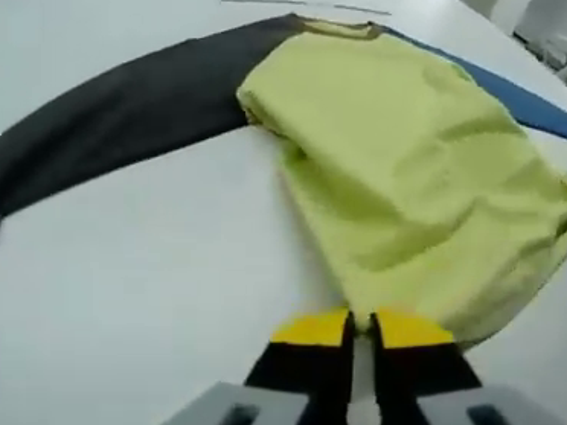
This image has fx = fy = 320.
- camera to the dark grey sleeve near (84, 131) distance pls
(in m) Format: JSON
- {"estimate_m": 0.205}
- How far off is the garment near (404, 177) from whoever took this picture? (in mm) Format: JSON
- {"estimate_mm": 190}
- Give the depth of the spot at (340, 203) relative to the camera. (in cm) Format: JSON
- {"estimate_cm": 18.4}
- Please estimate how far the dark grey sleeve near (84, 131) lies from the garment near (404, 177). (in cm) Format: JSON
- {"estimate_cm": 23.3}
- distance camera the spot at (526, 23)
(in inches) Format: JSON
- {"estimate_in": 129.1}
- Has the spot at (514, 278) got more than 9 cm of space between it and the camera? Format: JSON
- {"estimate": true}
